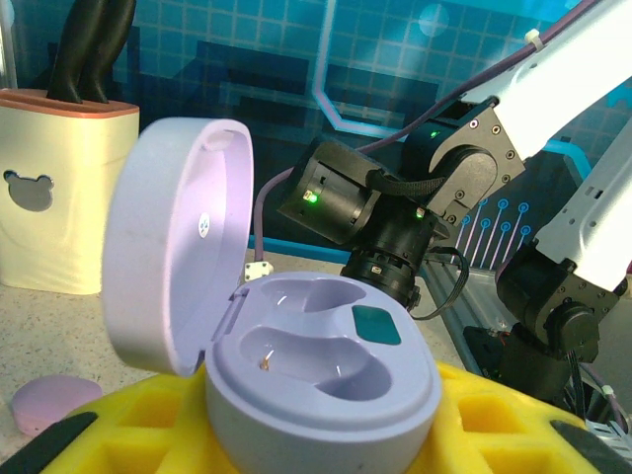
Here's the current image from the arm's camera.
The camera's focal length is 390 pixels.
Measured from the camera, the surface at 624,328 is 23 in away.
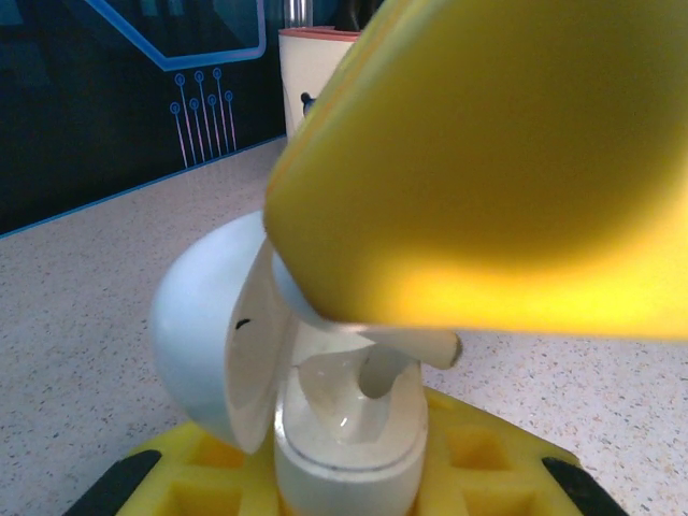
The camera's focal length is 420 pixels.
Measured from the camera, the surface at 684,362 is 13 in away.
